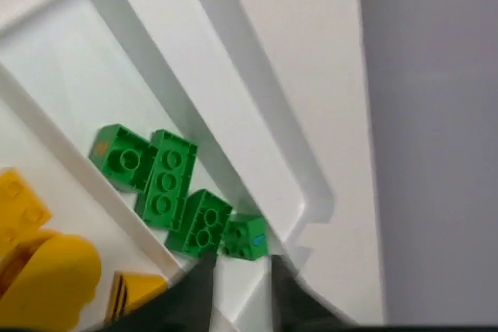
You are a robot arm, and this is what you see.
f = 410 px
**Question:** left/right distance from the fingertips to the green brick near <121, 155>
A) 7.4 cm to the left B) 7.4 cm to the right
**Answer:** A

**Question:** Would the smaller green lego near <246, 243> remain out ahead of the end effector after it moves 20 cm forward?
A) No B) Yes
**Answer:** A

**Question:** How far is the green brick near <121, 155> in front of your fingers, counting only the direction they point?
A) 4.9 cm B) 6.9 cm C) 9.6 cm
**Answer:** C

